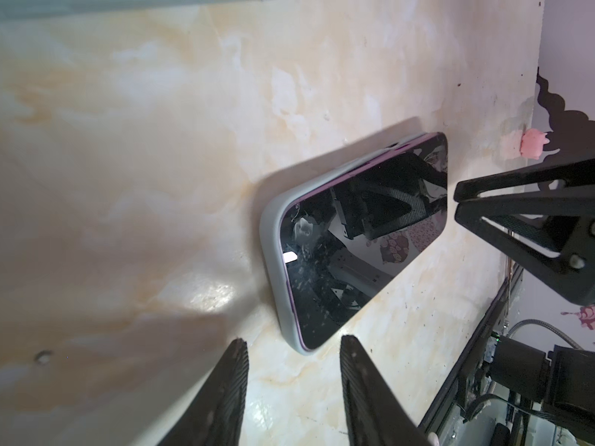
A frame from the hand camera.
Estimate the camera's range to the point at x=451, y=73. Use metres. approx. 0.204 metres
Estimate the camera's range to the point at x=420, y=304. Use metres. approx. 0.225 metres
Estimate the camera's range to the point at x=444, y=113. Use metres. approx. 0.205 metres
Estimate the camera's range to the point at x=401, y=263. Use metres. approx. 0.157 metres
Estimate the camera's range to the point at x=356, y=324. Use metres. approx. 0.162 metres
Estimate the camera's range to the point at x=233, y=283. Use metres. approx. 0.099 metres
